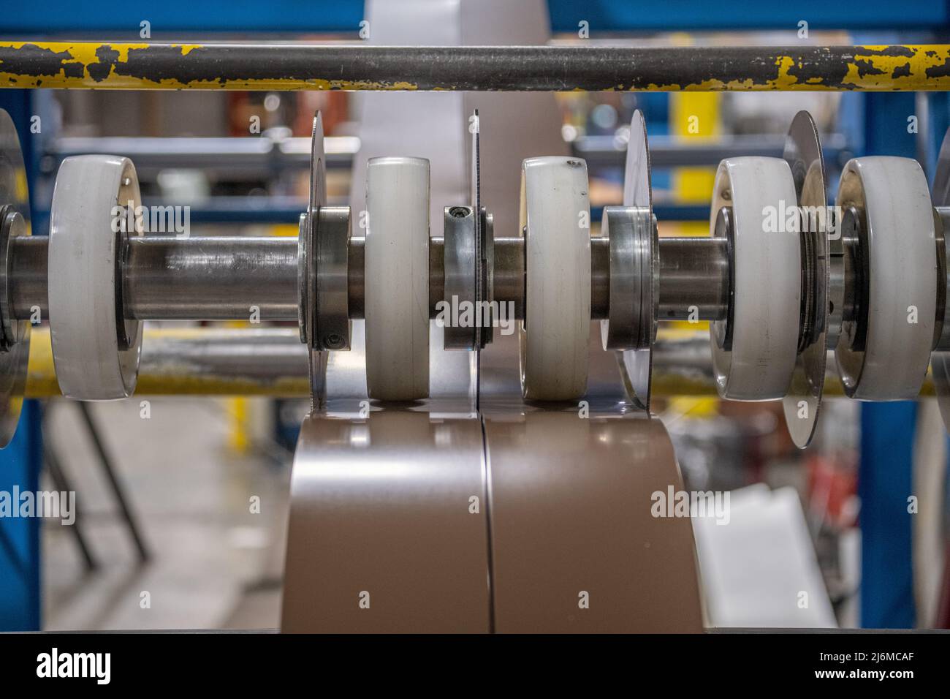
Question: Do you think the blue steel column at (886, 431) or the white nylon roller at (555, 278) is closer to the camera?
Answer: white nylon roller

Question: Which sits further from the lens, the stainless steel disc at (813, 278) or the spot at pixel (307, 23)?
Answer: spot at pixel (307, 23)

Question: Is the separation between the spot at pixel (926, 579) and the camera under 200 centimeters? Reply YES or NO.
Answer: YES.

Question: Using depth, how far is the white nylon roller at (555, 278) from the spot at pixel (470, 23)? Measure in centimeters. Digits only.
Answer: 43.6

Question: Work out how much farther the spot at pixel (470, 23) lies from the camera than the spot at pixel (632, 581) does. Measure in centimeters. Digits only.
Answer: 41.2

